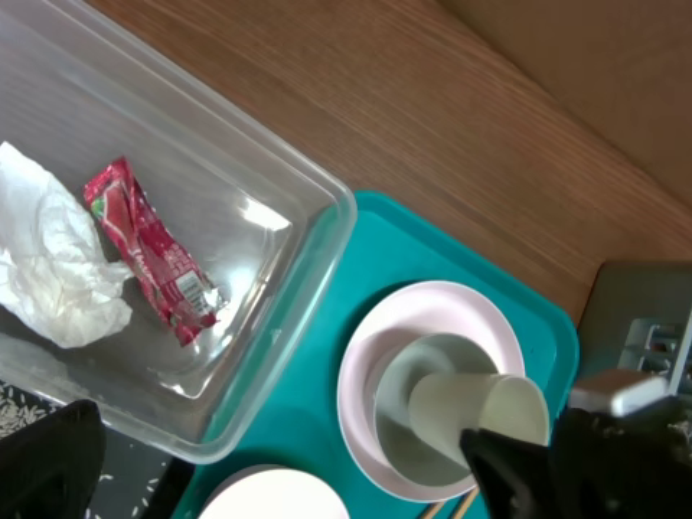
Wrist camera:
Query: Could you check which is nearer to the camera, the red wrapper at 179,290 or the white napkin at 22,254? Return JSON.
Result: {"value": "white napkin"}
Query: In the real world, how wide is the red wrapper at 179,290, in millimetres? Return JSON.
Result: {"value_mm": 36}
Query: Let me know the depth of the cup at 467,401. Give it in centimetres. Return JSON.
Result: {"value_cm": 32.5}
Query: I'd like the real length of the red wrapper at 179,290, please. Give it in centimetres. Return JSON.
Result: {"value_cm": 12.9}
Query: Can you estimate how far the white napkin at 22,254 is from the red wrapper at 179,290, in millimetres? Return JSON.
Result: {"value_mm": 100}
